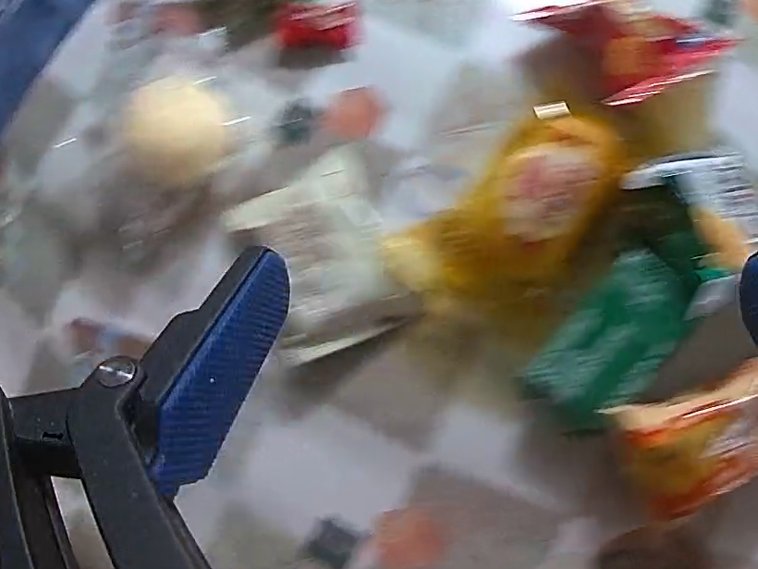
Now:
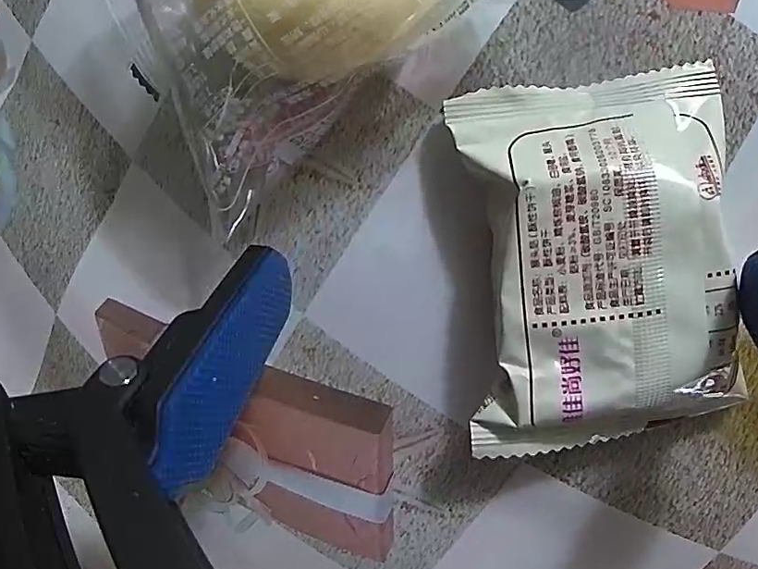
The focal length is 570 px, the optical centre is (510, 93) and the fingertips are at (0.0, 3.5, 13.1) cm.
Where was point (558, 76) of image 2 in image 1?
[288, 177]
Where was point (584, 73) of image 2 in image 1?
[300, 175]
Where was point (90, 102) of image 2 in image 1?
[68, 214]
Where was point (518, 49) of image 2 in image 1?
[269, 167]
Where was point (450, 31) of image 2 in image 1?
[238, 163]
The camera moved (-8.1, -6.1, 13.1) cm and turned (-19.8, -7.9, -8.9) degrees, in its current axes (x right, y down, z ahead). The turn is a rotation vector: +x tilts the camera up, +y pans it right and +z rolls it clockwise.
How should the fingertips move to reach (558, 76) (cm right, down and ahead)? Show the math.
In image 1: (288, 177)
Lens distortion: too large to triangulate
Estimated depth ≈ 13.6 cm
Right of the camera = (x − centre x) × depth / focal length = (558 − 510) × 13.6 / 570 = 1.1 cm
Down from the camera = (y − centre y) × depth / focal length = (76 − 93) × 13.6 / 570 = -0.4 cm
From the fingertips = (right, down, depth) − fingertips = (1.1, -0.4, 13.6) − (0.0, 3.5, 13.1) = (1.1, -3.9, 0.5) cm
Between the fingers? no
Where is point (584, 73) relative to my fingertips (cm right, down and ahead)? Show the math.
In image 1: (300, 175)
Lens distortion: too large to triangulate
Estimated depth ≈ 13.6 cm
Right of the camera = (x − centre x) × depth / focal length = (584 − 510) × 13.6 / 570 = 1.8 cm
Down from the camera = (y − centre y) × depth / focal length = (73 − 93) × 13.6 / 570 = -0.5 cm
From the fingertips = (right, down, depth) − fingertips = (1.8, -0.5, 13.6) − (0.0, 3.5, 13.1) = (1.8, -4.0, 0.5) cm
Between the fingers? no
